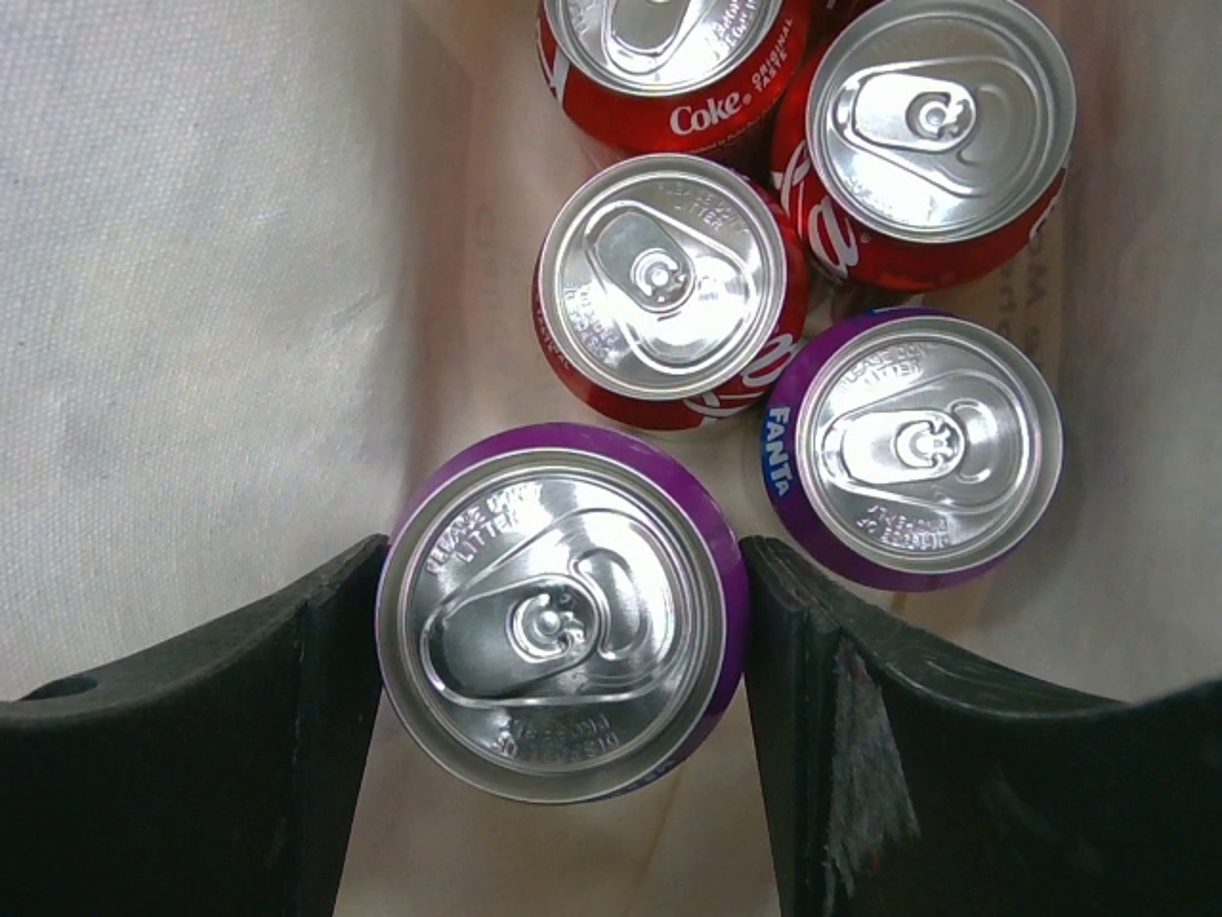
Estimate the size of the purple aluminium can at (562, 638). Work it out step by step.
Physical size ≈ 6.0 cm
Edges: (562, 425), (562, 801)
Size in pixels = 801 − 425 = 376 px
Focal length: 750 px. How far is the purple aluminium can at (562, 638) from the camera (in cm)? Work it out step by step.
Depth = focal length × physical size ÷ size in pixels = 750 × 6.0 ÷ 376 = 12.0 cm
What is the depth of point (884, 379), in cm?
15.3
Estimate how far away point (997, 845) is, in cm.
6.1
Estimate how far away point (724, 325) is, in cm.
15.9
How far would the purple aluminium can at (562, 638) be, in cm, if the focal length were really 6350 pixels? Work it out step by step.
Depth = focal length × physical size ÷ size in pixels = 6350 × 6.0 ÷ 376 = 101.3 cm
